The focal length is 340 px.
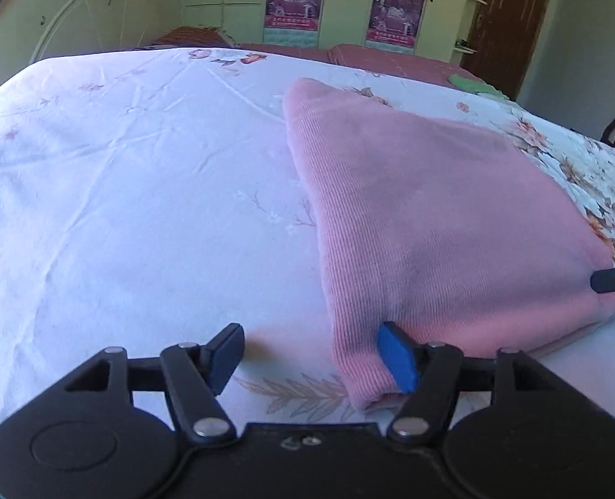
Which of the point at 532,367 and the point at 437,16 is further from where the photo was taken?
the point at 437,16

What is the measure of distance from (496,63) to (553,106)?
2.353 ft

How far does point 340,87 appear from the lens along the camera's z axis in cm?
40.4

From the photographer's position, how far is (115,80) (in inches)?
13.07

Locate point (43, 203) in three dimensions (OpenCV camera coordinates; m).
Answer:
(-0.193, -0.034, 0.191)

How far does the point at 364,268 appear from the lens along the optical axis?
15.7 centimetres

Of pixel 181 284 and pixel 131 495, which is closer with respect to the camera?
pixel 131 495

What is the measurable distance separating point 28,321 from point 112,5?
1.363 metres

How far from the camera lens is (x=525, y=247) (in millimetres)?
184

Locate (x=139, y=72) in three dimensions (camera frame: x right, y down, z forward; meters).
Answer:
(-0.218, -0.228, 0.355)

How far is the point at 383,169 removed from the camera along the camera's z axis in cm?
20.5

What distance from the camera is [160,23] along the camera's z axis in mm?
1410

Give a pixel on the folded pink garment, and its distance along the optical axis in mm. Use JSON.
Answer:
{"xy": [435, 215], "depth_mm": 184}

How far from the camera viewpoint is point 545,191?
0.239 metres

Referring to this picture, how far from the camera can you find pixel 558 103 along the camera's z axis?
2.384 meters

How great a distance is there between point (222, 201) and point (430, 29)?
103.60 inches

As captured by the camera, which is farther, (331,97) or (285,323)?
(331,97)

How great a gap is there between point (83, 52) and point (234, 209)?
3.637 feet
